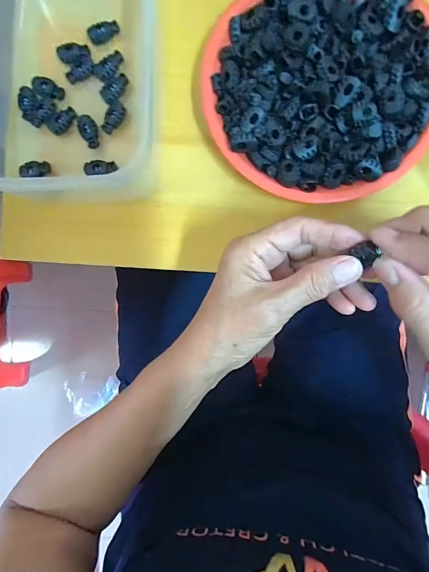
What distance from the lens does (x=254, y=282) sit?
202 millimetres

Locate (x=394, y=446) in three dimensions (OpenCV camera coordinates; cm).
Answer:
(21.3, 19.0, 37.4)

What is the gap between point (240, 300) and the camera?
0.647ft

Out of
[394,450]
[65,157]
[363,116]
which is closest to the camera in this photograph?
[363,116]

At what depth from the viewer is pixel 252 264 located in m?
0.20

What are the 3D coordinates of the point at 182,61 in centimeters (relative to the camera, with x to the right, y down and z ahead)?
(-3.0, -20.9, 29.4)

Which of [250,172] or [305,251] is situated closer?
[305,251]

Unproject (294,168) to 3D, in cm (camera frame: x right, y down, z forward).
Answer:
(6.5, -9.6, 25.8)

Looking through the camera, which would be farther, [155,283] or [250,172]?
[155,283]

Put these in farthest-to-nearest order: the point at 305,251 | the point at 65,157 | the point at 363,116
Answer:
the point at 65,157
the point at 363,116
the point at 305,251

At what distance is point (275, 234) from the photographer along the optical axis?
20.3cm

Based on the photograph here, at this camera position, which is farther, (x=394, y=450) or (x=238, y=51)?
(x=394, y=450)

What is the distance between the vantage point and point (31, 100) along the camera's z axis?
28.9 cm

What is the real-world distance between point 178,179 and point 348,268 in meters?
0.17

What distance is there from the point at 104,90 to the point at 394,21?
0.25 meters

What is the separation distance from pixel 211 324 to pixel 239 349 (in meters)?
0.02

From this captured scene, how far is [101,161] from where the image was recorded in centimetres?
29.0

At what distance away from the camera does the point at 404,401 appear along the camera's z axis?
40.7cm

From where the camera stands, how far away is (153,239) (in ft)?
0.97

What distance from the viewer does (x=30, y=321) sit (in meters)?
0.87

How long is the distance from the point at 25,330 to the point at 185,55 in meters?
0.83

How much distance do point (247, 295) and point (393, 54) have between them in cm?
23.8

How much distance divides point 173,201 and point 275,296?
0.15 m
